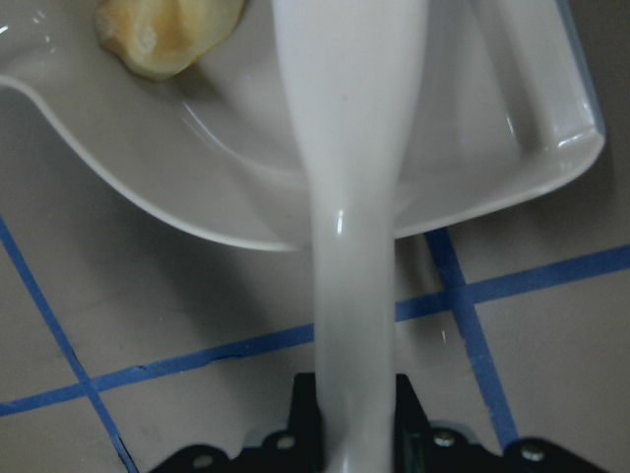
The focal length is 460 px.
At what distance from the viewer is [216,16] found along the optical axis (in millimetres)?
175

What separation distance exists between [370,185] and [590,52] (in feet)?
0.339

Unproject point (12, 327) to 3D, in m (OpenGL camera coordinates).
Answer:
(-0.198, -0.058, -0.296)

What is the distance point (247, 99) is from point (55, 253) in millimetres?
155

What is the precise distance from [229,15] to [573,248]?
0.165 meters

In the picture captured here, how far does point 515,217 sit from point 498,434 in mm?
106

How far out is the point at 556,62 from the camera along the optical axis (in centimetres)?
16.5

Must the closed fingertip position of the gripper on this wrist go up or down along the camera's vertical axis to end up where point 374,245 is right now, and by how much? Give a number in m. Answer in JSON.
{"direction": "up", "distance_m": 0.056}

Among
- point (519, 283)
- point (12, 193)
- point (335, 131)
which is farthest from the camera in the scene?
point (12, 193)

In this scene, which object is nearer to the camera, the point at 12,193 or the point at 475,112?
the point at 475,112

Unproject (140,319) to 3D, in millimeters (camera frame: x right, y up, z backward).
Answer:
(-101, -47, -262)

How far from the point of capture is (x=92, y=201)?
247 mm

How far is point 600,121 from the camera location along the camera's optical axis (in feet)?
0.547

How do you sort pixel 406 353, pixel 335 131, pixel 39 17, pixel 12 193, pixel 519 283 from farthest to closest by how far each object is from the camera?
pixel 12 193 > pixel 406 353 > pixel 519 283 > pixel 39 17 > pixel 335 131

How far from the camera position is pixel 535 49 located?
16.5cm

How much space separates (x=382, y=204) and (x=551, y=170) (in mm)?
85

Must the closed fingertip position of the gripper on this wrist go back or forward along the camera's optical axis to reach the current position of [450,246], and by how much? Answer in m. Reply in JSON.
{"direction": "forward", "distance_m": 0.037}

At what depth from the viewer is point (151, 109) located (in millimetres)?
195

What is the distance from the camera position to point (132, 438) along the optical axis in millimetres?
293

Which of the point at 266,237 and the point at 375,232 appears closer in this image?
the point at 375,232

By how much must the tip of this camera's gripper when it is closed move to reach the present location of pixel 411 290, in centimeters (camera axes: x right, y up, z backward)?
(3.1, 3.4, -4.8)

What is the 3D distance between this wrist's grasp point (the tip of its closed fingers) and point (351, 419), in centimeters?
3.2

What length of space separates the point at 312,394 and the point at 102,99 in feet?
0.446

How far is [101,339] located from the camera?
27.5 cm

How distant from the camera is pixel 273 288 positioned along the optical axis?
23.0 centimetres

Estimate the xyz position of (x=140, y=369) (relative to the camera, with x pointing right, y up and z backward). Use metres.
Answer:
(-0.105, -0.078, -0.273)
